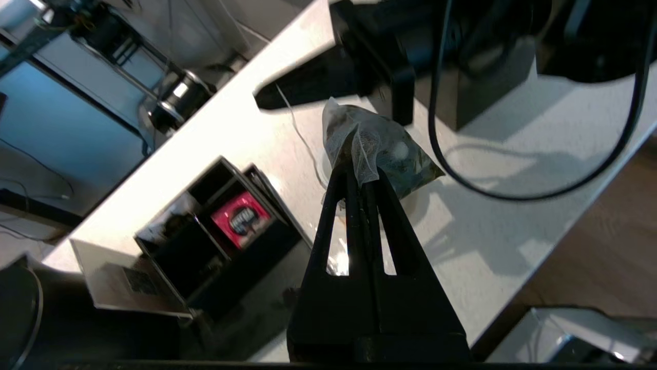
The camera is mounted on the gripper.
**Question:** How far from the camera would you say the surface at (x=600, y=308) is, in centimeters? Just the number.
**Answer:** 105.4

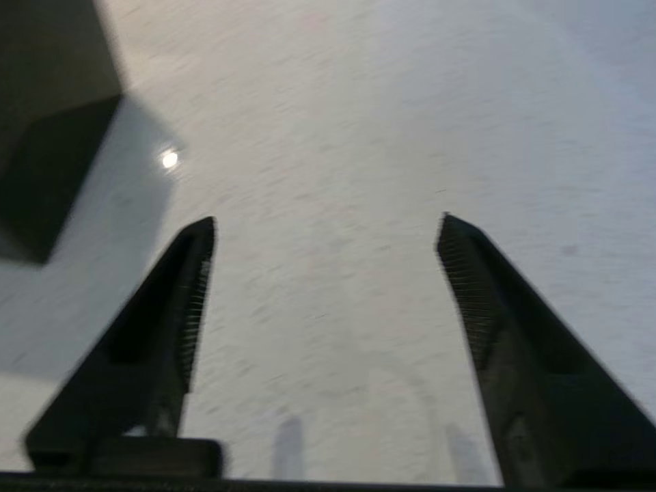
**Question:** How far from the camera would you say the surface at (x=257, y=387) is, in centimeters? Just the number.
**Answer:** 19.3

